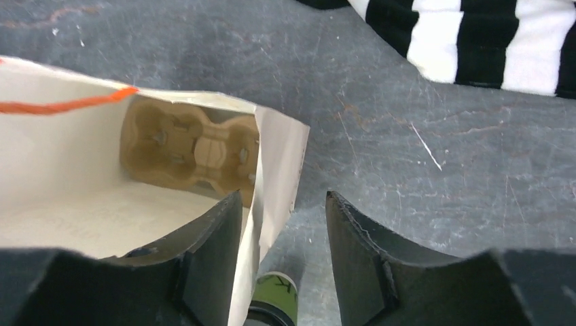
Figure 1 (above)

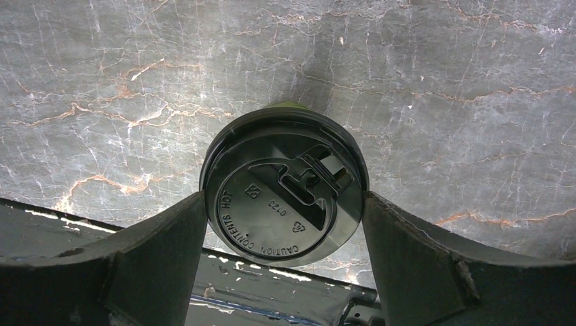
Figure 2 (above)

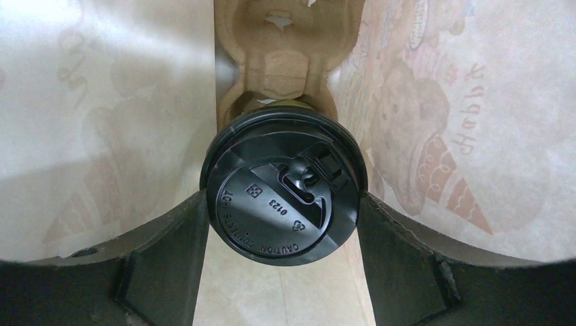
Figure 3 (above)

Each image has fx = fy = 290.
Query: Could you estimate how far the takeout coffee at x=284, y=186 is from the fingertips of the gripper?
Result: 12 mm
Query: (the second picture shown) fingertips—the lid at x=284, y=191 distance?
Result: 7 mm
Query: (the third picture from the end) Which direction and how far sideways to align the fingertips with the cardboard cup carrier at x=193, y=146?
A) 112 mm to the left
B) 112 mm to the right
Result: A
